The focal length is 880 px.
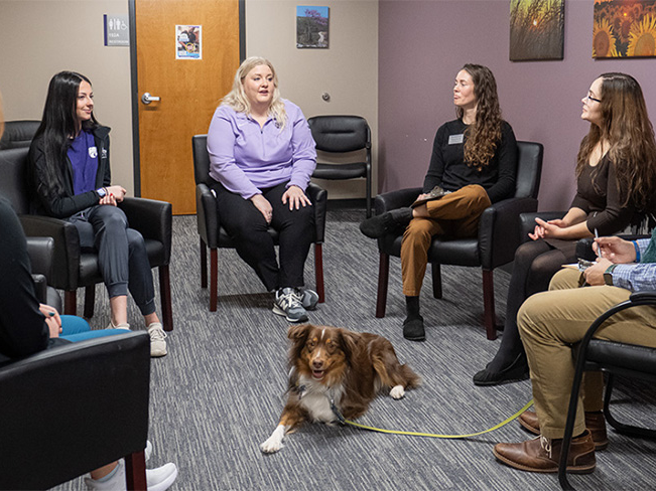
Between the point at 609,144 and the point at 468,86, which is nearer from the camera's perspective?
the point at 609,144

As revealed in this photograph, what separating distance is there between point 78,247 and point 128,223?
475mm

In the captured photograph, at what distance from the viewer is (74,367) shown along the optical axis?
176 cm

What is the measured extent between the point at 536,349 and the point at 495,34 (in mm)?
3295

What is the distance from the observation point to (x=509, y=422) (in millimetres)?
2989

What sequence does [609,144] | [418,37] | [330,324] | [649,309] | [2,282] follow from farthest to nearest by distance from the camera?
[418,37]
[330,324]
[609,144]
[649,309]
[2,282]

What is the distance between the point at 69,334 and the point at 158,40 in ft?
17.3

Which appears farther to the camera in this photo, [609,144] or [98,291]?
[98,291]

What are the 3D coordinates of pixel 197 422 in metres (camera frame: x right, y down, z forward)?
(-0.45, 0.61, 3.00)

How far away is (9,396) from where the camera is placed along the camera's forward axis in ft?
5.51

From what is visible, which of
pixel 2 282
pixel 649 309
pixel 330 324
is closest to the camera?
pixel 2 282

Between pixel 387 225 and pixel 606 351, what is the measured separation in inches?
69.9

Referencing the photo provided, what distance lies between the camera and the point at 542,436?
2.62 meters

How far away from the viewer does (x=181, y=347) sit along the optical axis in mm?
3826

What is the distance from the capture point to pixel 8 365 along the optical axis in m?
1.69

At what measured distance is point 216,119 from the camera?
448 cm

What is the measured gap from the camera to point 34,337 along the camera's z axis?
1.73 metres

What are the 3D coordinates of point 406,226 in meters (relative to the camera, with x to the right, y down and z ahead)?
(0.37, -0.09, 4.11)

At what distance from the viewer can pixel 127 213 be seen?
13.2 feet

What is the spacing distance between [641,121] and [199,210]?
7.15 ft

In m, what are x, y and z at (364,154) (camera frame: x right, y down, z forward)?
(0.31, -0.79, 7.63)

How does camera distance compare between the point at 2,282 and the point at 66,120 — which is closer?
the point at 2,282

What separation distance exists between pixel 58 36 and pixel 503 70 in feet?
12.1
